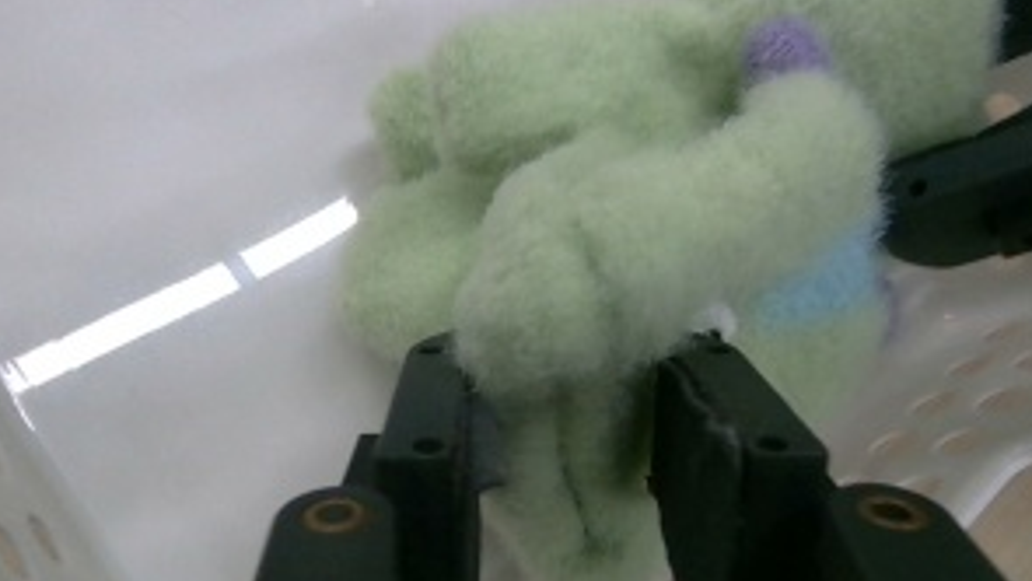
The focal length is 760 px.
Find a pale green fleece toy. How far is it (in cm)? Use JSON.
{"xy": [589, 120], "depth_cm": 9.8}
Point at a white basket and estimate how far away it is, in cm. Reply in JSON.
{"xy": [71, 113], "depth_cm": 13.9}
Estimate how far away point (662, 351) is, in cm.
8.9
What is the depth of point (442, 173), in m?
0.104
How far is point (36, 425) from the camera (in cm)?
12.8
